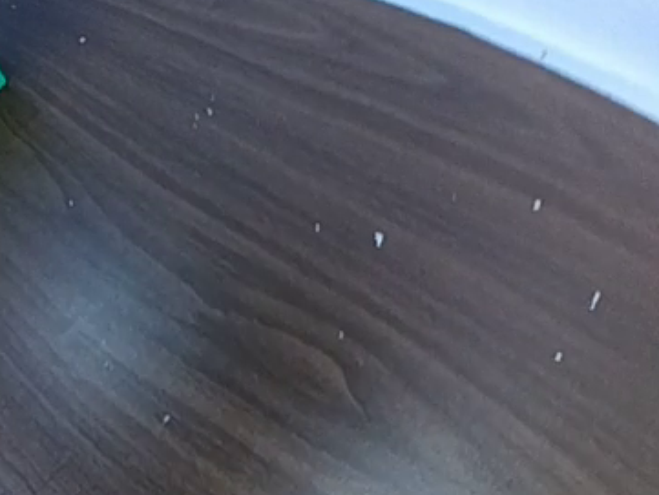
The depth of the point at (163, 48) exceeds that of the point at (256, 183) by 6.7 cm.
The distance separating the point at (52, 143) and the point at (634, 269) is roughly 35.5 cm.
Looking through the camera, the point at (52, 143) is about 37.3 cm away.
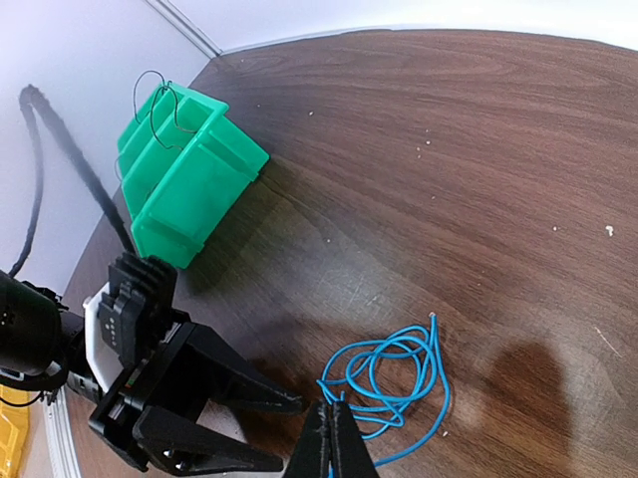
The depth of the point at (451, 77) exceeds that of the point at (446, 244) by 5.4 cm.
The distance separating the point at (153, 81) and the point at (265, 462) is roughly 79.7 cm.
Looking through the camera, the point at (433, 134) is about 22.9 cm away.
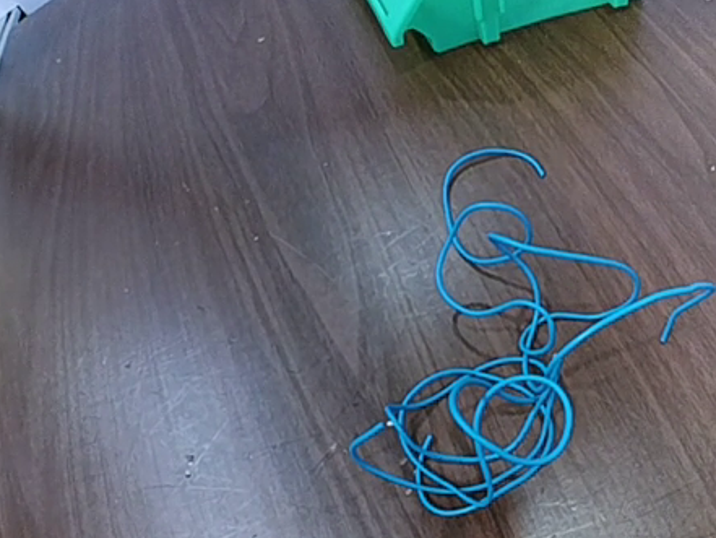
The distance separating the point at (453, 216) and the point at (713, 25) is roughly 21.8 cm.
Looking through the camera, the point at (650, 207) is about 22.2 cm away.
